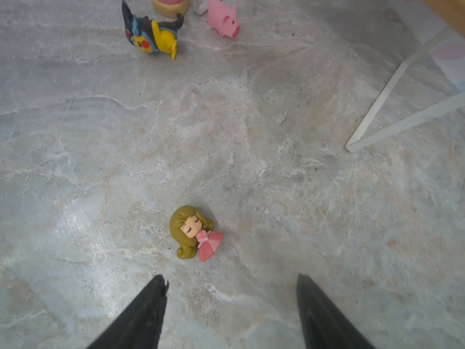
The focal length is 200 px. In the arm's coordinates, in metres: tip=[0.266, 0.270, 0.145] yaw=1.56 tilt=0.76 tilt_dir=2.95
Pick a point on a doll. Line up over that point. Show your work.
Doll: at (189, 224)
Where the gripper would land: (212, 260)
Offset right in the picture ~ -0.023 m
Offset up in the picture ~ 0.031 m
Picture right, in the arm's axes = (cos(yaw), sin(yaw)) = (cos(1.56), sin(1.56)) = (0.011, 1.000)
Picture up, in the arm's axes = (-sin(yaw), cos(yaw)) = (-1.000, 0.011)
Move = offset right * picture right + offset up * picture up = -0.023 * (0.011, 1.000) + 0.031 * (-1.000, 0.011) = (-0.031, -0.023) m
Goal = tip + move = (0.266, 0.270) + (-0.031, -0.023) = (0.235, 0.247) m
Distance to move = sqrt((-0.031)**2 + (-0.023)**2) = 0.039 m
Already lined up (within 0.02 m)? 0.039 >= 0.02, so no
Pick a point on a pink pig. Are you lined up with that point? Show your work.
Pink pig: at (222, 15)
Where the gripper would land: (212, 260)
Offset right in the picture ~ 0.007 m
Offset up in the picture ~ 0.284 m
Picture right, in the arm's axes = (cos(yaw), sin(yaw)) = (cos(1.56), sin(1.56)) = (0.011, 1.000)
Picture up, in the arm's axes = (-sin(yaw), cos(yaw)) = (-1.000, 0.011)
Move = offset right * picture right + offset up * picture up = 0.007 * (0.011, 1.000) + 0.284 * (-1.000, 0.011) = (-0.284, 0.010) m
Goal = tip + move = (0.266, 0.270) + (-0.284, 0.010) = (-0.018, 0.280) m
Distance to move = sqrt((-0.284)**2 + 0.010**2) = 0.284 m
Lined up (within 0.02 m)? 0.284 >= 0.02, so no
